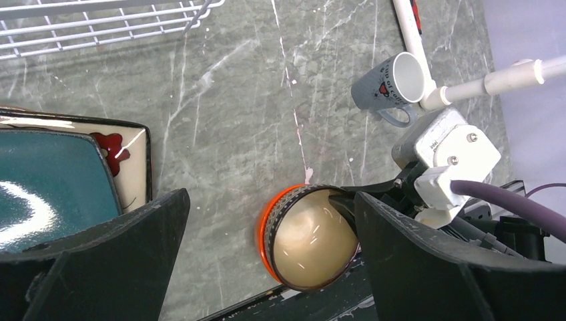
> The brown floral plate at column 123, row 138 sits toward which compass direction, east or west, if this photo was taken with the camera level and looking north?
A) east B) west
B
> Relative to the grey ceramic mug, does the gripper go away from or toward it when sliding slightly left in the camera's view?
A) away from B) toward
A
